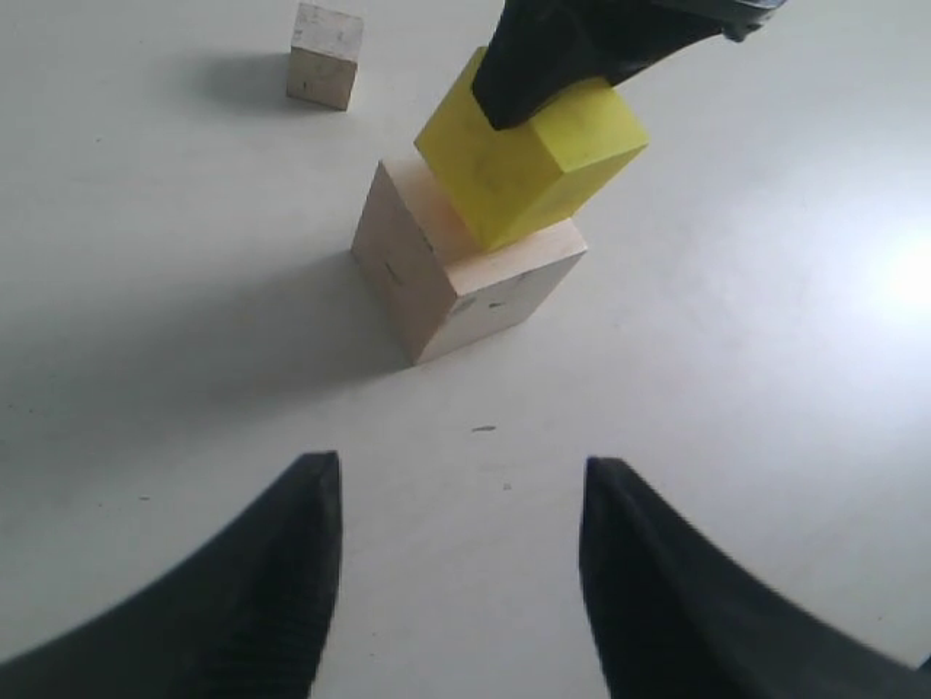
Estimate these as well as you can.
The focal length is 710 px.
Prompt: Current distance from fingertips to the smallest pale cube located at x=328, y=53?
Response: 35.6 cm.

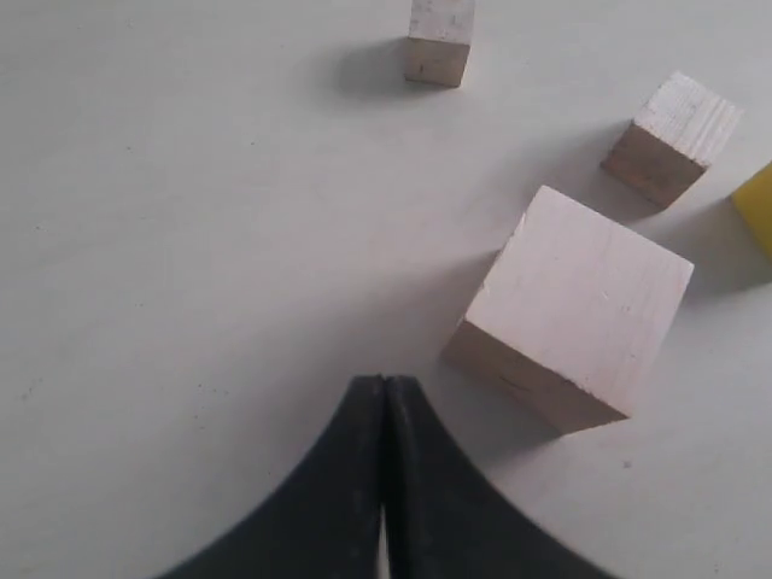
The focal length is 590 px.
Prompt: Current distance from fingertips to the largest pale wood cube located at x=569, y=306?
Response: 16.0 cm.

